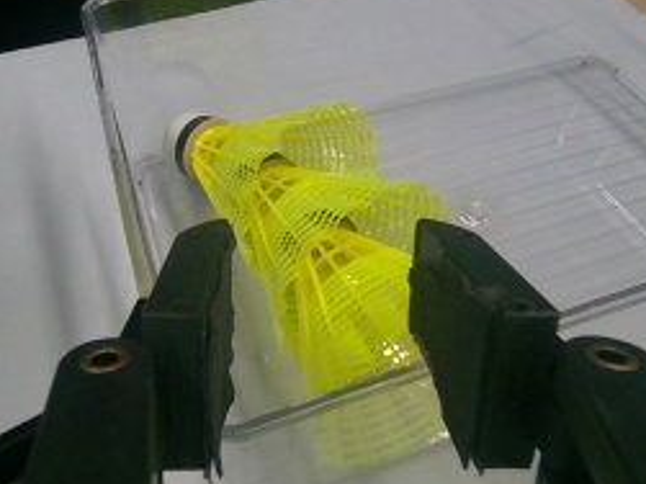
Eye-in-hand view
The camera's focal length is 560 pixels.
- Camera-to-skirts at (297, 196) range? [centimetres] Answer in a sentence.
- The camera sees the skirts at (297, 196) at a depth of 16.8 cm.
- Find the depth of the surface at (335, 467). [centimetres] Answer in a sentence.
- From where the picture was taken, the surface at (335, 467) is about 17.1 cm away.
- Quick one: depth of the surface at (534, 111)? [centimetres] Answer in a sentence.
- The image puts the surface at (534, 111) at a depth of 27.9 cm.
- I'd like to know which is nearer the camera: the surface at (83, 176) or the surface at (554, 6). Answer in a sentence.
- Of the surface at (554, 6) and the surface at (83, 176), the one nearer the lens is the surface at (83, 176).
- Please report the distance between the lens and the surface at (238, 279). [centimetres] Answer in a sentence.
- Seen from the camera, the surface at (238, 279) lies at a depth of 20.6 cm.
